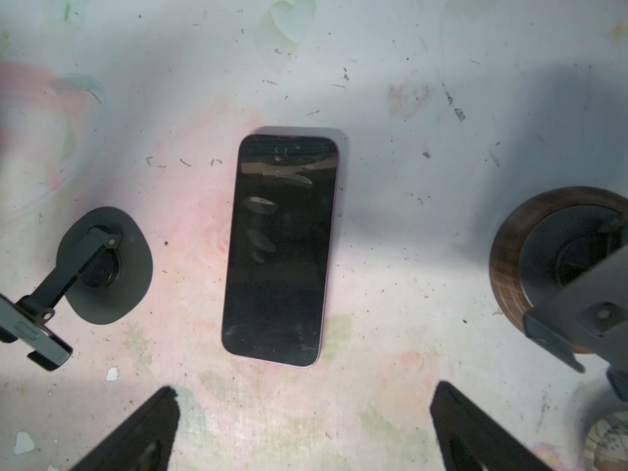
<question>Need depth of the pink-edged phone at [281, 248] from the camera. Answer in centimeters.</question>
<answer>18.1 cm.</answer>
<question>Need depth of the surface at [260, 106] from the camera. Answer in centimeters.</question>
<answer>19.8 cm.</answer>
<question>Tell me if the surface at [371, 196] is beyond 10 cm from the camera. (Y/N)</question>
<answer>Y.</answer>
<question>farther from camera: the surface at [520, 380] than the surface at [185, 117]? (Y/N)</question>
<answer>N.</answer>
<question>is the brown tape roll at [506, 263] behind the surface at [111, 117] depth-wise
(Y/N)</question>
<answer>N.</answer>
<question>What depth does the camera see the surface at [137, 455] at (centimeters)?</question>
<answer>6.7 cm.</answer>
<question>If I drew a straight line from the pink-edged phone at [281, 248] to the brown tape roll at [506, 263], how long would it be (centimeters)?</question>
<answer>14.1 cm.</answer>
